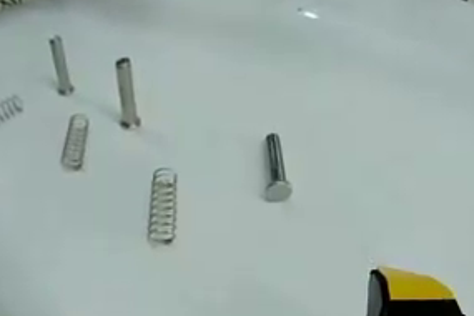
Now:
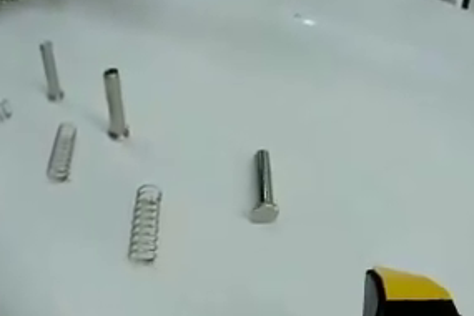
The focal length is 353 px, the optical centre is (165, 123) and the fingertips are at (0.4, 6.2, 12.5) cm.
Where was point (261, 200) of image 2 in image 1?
[274, 178]
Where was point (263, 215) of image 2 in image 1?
[277, 193]
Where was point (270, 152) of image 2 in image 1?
[280, 135]
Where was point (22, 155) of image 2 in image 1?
[33, 147]
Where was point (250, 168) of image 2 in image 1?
[262, 151]
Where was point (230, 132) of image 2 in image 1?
[236, 120]
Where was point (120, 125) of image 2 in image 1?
[132, 115]
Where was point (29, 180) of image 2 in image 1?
[42, 170]
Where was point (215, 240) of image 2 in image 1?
[230, 220]
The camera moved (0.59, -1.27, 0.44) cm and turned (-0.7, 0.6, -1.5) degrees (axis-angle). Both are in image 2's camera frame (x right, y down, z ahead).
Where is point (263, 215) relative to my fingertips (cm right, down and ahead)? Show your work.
In image 1: (277, 193)
Lens distortion: small
Corrected for the turn = (277, 193) rotated by (0.7, -0.6, 1.5) degrees = (271, 191)
Shift in y = 191 - 215 = -24 px
Pixels from centre = 191 - 123 = 68 px
Depth = (focal length * move down - pixels from centre * move ahead) / shift = (353 * (-1.27) - 68 * 0.44) / (-24) = (-448.31 - 29.92) / (-24) = -478.23 / (-24) = 19.9 cm
Right of the camera ~ 5.8 cm
Down from the camera ~ 5.5 cm
Offset = (right, down, depth) - fingertips = (5.8, 5.5, 19.9) - (0.4, 6.2, 12.5) = (5.4, -0.7, 7.4) cm
Between the fingers? no
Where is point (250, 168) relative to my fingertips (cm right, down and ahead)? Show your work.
In image 1: (262, 151)
Lens distortion: small
Corrected for the turn = (262, 151) rotated by (0.7, -0.6, 1.5) degrees = (257, 149)
Shift in y = 149 - 168 = -19 px
Pixels from centre = 149 - 123 = 26 px
Depth = (focal length * move down - pixels from centre * move ahead) / shift = (353 * (-1.27) - 26 * 0.44) / (-19) = (-448.31 - 11.44) / (-19) = -459.75 / (-19) = 24.2 cm
Right of the camera ~ 6.0 cm
Down from the camera ~ 3.2 cm
Offset = (right, down, depth) - fingertips = (6.0, 3.2, 24.2) - (0.4, 6.2, 12.5) = (5.6, -3.0, 11.7) cm
Between the fingers? no
